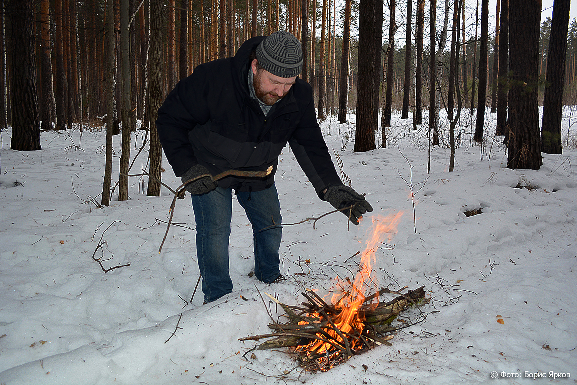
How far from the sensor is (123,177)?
5.04m

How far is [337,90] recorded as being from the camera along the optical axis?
3991 cm

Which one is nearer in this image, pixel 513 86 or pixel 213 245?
pixel 213 245

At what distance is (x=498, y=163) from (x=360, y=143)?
3.27 m

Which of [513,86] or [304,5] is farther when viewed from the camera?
[304,5]

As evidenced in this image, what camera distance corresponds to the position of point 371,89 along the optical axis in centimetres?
863

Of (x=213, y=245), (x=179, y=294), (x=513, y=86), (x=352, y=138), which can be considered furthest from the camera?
(x=352, y=138)

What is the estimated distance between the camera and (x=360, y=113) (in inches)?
346

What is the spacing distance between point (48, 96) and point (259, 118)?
47.1 ft

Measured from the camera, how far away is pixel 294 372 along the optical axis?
6.28 feet

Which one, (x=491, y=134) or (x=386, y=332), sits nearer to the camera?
(x=386, y=332)

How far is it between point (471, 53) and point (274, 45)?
154ft

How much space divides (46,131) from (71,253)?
40.6ft

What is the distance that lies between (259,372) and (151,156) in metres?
3.82

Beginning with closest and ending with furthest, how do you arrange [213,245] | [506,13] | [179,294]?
[213,245] → [179,294] → [506,13]

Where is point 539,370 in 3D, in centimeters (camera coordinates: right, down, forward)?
(135, 96, 184)

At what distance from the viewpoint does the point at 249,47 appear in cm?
219

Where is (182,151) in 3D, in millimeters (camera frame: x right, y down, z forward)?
(-680, -263, 2189)

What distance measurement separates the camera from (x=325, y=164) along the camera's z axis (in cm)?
254

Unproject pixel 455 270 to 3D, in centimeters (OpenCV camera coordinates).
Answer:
(159, 74, 324)

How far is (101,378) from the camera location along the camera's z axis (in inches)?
68.7

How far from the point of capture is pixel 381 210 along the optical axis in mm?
4527

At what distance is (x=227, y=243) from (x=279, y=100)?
1.07 metres
